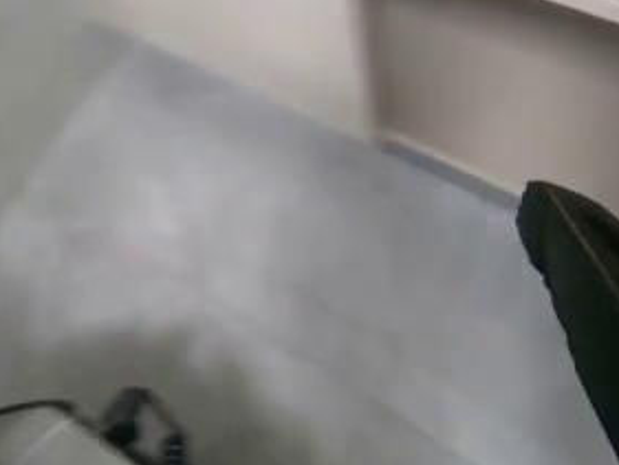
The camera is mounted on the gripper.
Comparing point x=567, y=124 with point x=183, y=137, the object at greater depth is point x=183, y=137.
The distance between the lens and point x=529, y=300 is 84 cm.
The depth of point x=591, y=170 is 73 cm.
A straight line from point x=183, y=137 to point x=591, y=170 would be 51 cm long.
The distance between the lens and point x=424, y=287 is 86 cm.
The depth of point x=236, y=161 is 96 cm.
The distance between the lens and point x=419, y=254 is 88 cm.
